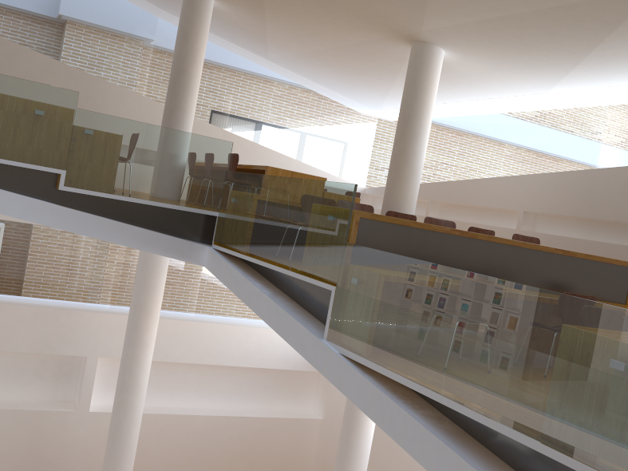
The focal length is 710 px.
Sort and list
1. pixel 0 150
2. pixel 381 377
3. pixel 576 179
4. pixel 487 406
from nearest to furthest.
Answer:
pixel 487 406
pixel 381 377
pixel 0 150
pixel 576 179

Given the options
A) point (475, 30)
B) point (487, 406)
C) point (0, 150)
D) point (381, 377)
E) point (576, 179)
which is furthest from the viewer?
point (576, 179)

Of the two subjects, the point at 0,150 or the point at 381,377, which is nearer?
the point at 381,377

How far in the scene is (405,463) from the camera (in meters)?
11.0

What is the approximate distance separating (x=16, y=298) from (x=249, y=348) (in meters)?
3.96

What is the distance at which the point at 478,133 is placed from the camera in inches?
424

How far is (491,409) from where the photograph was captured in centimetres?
389

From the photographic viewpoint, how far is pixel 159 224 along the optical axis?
764cm

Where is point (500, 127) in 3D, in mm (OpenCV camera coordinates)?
(2735, -1584, 10299)

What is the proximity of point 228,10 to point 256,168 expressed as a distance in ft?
10.5

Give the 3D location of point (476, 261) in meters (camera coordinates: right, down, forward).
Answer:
(1.38, 0.22, 5.97)

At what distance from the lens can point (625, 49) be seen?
23.3ft

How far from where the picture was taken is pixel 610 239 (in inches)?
328

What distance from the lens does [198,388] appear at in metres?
12.9

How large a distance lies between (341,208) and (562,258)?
2.26 m

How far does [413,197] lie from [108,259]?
5.54m

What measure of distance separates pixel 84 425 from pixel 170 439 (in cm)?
148

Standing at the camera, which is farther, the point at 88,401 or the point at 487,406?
the point at 88,401

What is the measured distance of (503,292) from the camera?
3928 millimetres

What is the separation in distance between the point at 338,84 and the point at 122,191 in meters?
6.18

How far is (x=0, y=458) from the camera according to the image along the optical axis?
36.8ft

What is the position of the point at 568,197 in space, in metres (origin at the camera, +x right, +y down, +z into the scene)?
(3.18, -0.47, 8.74)

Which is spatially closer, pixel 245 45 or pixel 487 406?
pixel 487 406
